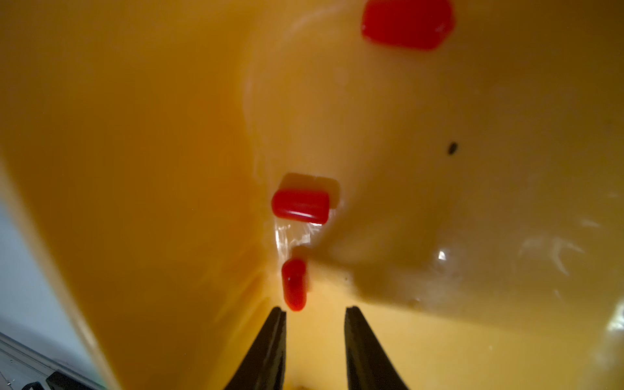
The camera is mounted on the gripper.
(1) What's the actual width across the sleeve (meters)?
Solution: 0.012
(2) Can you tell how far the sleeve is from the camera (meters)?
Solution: 0.103
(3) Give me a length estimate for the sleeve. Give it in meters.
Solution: 0.026
